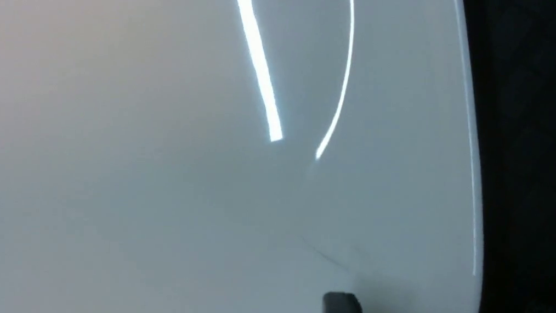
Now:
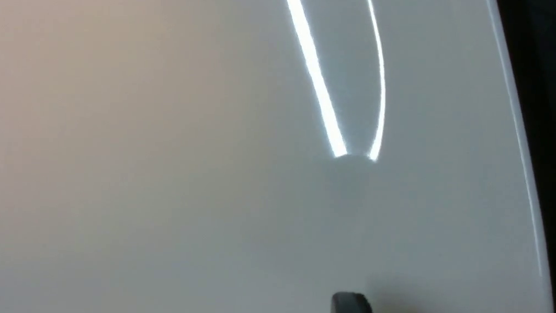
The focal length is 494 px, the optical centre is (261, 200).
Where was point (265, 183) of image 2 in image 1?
[190, 117]
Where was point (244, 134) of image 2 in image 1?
[173, 71]
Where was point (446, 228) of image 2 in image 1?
[343, 161]
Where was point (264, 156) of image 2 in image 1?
[190, 93]
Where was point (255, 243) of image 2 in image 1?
[178, 173]
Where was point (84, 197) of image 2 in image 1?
[13, 125]
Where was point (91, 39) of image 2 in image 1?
out of view
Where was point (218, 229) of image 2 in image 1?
[144, 159]
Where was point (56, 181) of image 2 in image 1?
out of view
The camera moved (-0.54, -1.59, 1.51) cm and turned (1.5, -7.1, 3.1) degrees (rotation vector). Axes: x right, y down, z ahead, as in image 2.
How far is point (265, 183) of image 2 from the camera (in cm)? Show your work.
In image 1: (190, 117)
Lens distortion: small
Corrected for the turn = (190, 117) rotated by (-1.5, 7.1, -3.1) degrees = (248, 133)
Disparity in y = 133 - 183 = -50 px
Pixels from centre = 133 - 200 = -67 px
Depth = (focal length * move down - pixels from centre * move ahead) / disparity = (494 * (-1.59) - (-67) * 1.51) / (-50) = (-785.46 - (-101.17)) / (-50) = -684.29 / (-50) = 13.7 cm
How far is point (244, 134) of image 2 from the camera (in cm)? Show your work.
In image 1: (173, 71)
Lens distortion: small
Corrected for the turn = (173, 71) rotated by (-1.5, 7.1, -3.1) degrees = (229, 90)
Disparity in y = 90 - 134 = -44 px
Pixels from centre = 90 - 200 = -110 px
Depth = (focal length * move down - pixels from centre * move ahead) / disparity = (494 * (-1.59) - (-110) * 1.51) / (-44) = (-785.46 - (-166.1)) / (-44) = -619.36 / (-44) = 14.1 cm
